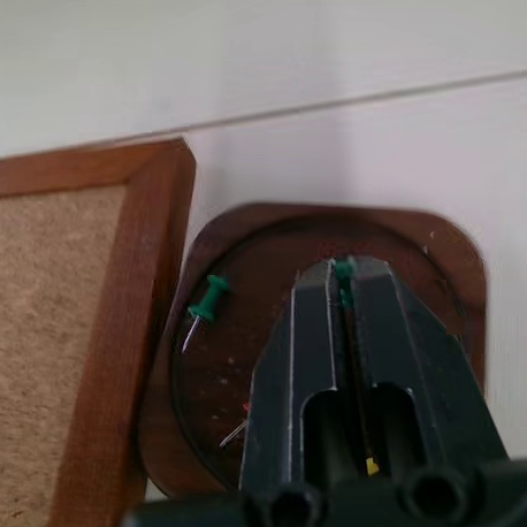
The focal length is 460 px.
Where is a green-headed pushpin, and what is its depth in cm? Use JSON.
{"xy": [203, 310], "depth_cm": 12.5}
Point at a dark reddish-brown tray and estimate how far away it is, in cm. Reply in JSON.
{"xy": [259, 244], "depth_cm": 13.3}
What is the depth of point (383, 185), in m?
0.14
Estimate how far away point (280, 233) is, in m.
0.13
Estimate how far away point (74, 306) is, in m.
0.13
